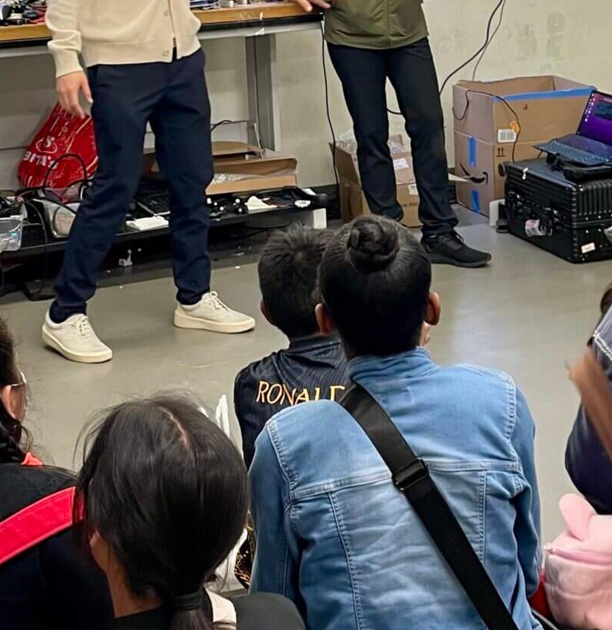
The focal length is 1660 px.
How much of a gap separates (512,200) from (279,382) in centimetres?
353

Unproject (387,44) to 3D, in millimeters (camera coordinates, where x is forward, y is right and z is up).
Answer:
(5833, 286, 937)

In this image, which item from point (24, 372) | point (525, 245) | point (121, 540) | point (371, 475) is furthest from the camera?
point (525, 245)

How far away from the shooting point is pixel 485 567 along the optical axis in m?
2.11

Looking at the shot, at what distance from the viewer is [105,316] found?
5.46 meters

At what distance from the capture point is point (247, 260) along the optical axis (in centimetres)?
608

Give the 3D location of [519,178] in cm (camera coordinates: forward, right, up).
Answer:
(612, 79, 50)

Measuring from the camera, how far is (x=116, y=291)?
5.76 meters

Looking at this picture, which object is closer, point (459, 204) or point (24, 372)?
point (24, 372)

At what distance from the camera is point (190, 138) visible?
5.06m

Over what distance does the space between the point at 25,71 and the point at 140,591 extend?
468 centimetres

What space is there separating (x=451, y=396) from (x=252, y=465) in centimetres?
27

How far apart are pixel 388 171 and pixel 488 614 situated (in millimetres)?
3960

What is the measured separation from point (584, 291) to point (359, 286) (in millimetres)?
3444

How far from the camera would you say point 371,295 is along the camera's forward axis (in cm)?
211

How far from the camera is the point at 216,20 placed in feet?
18.7

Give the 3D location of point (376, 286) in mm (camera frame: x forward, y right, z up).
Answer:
(2116, 90, 37)

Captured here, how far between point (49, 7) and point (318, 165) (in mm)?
2233

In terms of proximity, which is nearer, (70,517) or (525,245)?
(70,517)

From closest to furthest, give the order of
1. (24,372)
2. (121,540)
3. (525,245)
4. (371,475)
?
1. (121,540)
2. (371,475)
3. (24,372)
4. (525,245)

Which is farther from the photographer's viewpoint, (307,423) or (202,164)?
(202,164)

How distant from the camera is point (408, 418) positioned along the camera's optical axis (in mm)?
2105

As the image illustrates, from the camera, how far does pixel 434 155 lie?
587 cm
